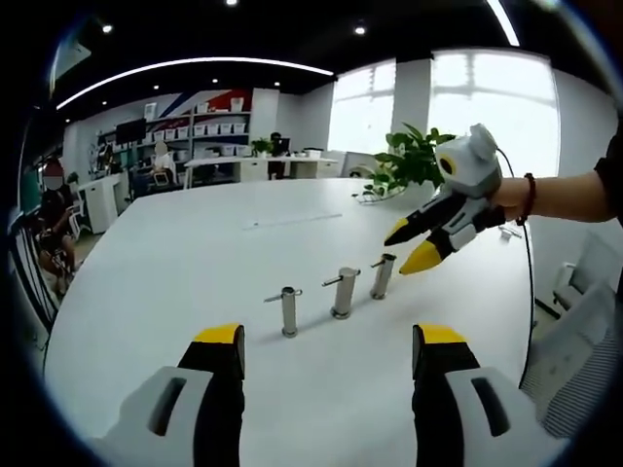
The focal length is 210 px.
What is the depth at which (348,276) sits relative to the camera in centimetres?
21.9

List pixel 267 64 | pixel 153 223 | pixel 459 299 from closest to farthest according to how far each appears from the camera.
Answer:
pixel 459 299
pixel 153 223
pixel 267 64

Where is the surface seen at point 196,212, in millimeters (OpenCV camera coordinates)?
(-390, -75, 540)

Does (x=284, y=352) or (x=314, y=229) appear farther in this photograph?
(x=314, y=229)

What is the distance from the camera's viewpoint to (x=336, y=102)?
3.857 metres

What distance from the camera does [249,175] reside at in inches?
106.61

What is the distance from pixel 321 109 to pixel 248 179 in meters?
2.941

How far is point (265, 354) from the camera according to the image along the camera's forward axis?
183 millimetres

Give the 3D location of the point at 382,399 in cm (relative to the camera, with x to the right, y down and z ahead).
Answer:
(5.4, 15.1, 14.3)

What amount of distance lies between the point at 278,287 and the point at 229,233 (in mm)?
219

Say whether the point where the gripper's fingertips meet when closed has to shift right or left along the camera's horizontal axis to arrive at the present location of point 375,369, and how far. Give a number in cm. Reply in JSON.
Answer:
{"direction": "right", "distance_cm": 4.9}

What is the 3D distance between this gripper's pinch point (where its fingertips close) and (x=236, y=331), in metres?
0.055

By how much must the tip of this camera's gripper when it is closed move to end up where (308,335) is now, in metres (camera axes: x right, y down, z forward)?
(-0.022, 0.053, 0.100)

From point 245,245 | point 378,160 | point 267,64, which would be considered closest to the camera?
point 245,245

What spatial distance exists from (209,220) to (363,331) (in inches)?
18.54

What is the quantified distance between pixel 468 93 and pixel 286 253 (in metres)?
2.824

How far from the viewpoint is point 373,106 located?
302.3cm

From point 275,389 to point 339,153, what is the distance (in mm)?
4240

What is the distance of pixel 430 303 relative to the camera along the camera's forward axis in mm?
276

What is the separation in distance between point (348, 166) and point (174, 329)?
7.238 feet

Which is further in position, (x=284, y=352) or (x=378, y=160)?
(x=378, y=160)

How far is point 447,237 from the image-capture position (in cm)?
20.1

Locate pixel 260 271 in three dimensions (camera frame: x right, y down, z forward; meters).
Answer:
(-0.102, 0.056, 0.317)

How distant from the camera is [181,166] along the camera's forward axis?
3.817m

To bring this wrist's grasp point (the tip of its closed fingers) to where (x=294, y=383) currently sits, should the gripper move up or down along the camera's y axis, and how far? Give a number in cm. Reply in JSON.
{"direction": "down", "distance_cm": 7.9}

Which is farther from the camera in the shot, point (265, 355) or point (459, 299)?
point (459, 299)

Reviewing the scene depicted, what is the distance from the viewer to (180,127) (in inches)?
137.87
